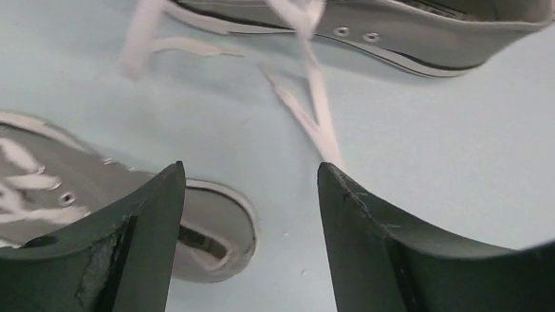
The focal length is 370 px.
(1) how far from the shoe @ <27, 179> are the gripper tips right now
(in centimeters)
Solution: The gap is 15.6 centimeters.
